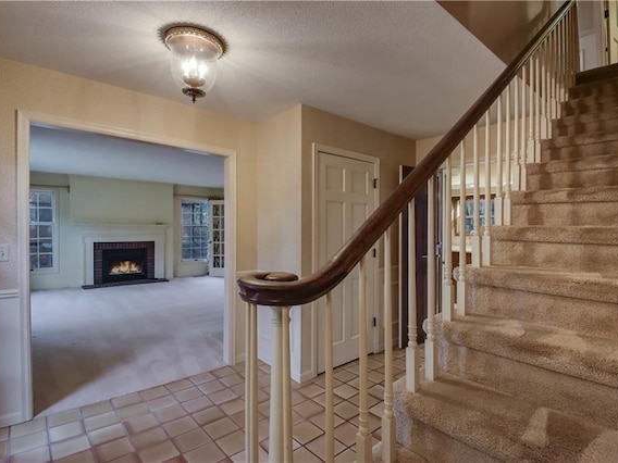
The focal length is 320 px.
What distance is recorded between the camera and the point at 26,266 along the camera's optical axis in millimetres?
2160

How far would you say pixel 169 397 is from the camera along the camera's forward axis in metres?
2.46

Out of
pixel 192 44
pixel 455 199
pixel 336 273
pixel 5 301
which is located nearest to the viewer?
pixel 336 273

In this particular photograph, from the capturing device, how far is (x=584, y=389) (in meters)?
1.04

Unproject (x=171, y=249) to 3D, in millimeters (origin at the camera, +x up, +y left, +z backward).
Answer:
(-435, 3306, -7956)

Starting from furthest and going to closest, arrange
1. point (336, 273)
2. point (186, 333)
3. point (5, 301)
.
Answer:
point (186, 333) > point (5, 301) > point (336, 273)

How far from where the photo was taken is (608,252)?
1.40m

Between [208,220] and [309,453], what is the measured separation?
24.0 feet

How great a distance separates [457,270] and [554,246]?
502 millimetres

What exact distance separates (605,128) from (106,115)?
11.8 ft

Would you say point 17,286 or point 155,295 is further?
point 155,295

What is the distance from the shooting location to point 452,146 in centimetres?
137

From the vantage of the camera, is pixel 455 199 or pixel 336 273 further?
pixel 455 199

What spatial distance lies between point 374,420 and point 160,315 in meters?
3.57

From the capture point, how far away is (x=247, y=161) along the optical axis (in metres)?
3.15

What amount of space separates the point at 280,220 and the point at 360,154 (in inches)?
40.8

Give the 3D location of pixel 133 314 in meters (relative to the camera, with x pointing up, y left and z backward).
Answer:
(-1.18, 2.48, -4.69)

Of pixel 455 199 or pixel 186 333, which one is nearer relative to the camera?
pixel 186 333

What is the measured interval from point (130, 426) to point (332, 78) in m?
2.64

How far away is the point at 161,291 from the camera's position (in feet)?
20.6

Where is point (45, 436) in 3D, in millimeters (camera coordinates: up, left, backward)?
(-1231, 1579, -2005)

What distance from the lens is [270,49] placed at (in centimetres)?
191

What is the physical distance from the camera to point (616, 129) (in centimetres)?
213
